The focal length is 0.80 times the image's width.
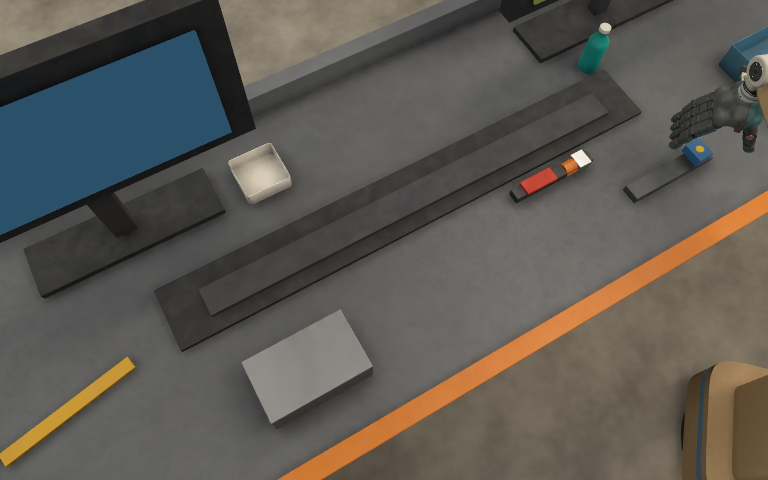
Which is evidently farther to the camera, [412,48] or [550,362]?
[550,362]

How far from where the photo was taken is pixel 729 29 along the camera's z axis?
1.985 metres

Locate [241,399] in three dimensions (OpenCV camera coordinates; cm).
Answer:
(-33.9, 38.0, 147.6)

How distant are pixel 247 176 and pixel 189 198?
167 mm

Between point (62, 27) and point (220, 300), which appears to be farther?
point (62, 27)

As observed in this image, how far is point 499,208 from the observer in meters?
1.702

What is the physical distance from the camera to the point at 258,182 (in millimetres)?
1719

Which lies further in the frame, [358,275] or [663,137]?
[663,137]

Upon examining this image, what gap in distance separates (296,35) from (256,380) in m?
2.143

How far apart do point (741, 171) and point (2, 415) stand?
6.660ft

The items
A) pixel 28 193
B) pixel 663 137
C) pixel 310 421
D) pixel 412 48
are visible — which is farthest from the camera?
pixel 412 48

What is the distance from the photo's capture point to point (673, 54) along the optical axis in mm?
1938

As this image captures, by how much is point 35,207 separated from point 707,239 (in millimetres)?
1637

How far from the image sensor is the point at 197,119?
1.335 metres

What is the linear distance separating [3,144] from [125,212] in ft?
1.456

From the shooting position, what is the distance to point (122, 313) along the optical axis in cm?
155.9

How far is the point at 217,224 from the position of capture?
5.466 ft

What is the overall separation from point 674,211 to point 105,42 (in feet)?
4.775

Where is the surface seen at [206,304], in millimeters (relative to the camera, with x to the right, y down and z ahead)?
(-441, 160, 1541)

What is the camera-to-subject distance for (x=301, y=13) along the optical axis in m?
3.137

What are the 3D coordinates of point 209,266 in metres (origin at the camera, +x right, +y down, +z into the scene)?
(-0.450, 0.068, 1.599)

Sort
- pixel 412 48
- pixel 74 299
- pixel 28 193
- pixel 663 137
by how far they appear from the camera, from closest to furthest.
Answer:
pixel 28 193 → pixel 74 299 → pixel 663 137 → pixel 412 48

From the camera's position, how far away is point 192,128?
135.0cm
